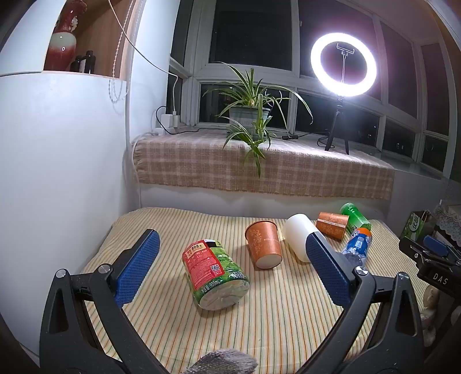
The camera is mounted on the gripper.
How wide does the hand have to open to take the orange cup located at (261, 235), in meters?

About 0.059 m

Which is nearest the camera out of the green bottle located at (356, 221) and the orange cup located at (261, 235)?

The orange cup

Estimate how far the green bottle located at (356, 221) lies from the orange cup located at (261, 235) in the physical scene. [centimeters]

About 30.0 cm

